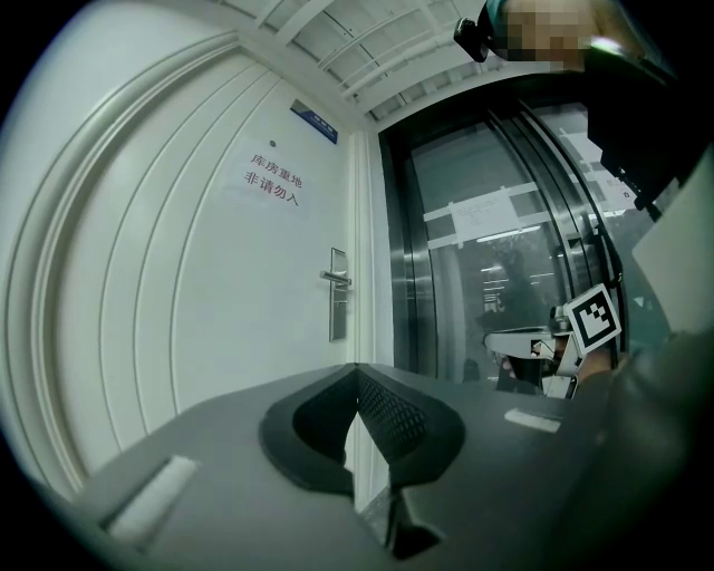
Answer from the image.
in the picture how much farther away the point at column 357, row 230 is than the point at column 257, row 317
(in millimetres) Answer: 320mm
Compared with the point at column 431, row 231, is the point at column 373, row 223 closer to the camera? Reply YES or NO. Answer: YES
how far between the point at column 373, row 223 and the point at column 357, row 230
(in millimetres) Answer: 112mm
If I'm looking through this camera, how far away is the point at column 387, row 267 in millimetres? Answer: 867mm
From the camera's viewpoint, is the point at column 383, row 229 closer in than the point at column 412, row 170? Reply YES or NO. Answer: YES
